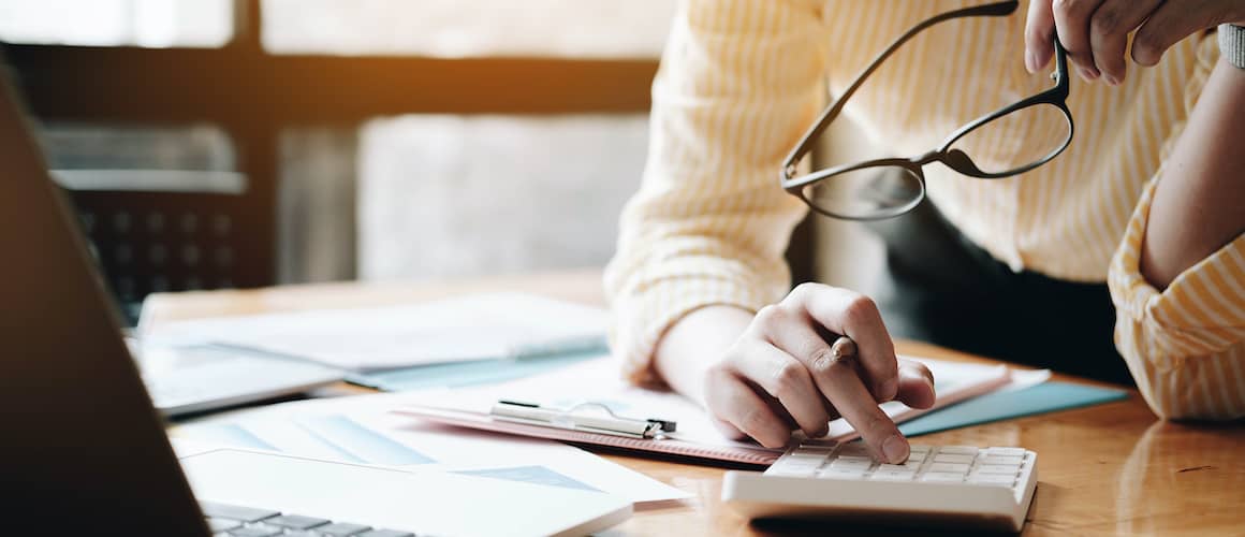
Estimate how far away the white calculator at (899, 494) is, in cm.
58.1
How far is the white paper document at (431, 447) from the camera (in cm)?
77.1
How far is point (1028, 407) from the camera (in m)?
0.896
